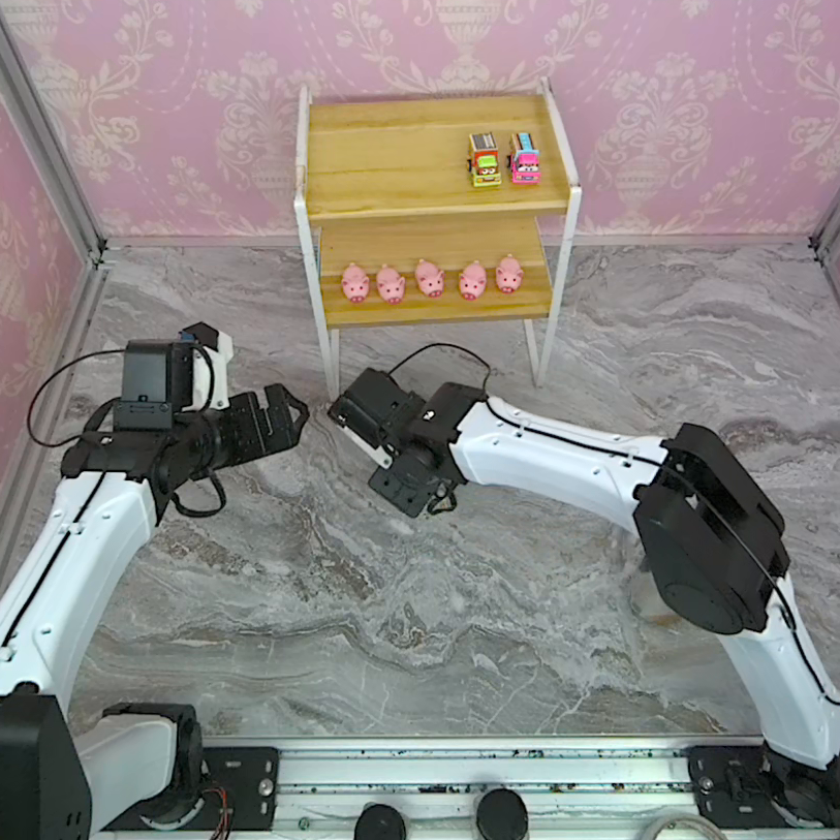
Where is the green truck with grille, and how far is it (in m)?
(484, 160), 0.810 m
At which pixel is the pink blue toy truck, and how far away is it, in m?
(524, 163), 0.811 m
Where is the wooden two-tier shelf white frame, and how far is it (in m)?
(428, 206), 0.812 m
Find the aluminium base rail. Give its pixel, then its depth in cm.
(164, 789), 64.0 cm
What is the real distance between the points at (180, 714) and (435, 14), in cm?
82.3
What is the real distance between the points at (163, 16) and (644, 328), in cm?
78.4
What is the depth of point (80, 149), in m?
1.141
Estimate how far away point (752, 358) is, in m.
1.094
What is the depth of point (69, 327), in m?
1.199
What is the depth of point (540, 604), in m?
0.875
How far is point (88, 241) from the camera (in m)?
1.245
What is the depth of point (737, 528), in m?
0.557
